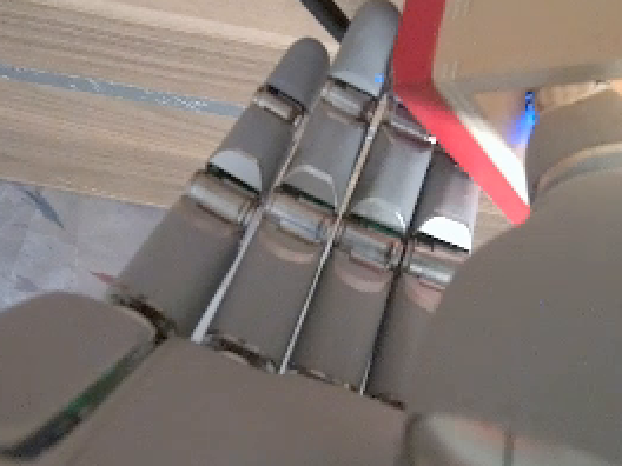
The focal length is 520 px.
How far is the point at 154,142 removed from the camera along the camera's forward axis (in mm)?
405

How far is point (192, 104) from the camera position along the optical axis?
33.5 centimetres

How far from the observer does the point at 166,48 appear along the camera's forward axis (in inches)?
10.99

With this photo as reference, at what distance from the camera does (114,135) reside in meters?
0.407

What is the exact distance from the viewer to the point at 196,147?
0.397 meters

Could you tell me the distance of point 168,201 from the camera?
0.556 meters

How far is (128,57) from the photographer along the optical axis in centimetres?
29.6

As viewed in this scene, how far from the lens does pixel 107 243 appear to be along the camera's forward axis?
22.53 inches

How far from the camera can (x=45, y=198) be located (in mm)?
587
